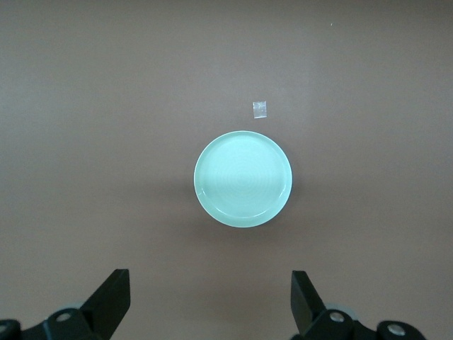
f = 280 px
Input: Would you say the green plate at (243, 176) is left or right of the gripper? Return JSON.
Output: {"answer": "right"}
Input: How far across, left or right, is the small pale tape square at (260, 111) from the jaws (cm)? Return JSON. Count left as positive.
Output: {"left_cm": -6.8}
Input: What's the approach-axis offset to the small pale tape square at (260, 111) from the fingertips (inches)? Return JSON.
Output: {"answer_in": 14.2}
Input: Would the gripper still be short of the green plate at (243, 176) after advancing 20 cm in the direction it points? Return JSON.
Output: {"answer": true}
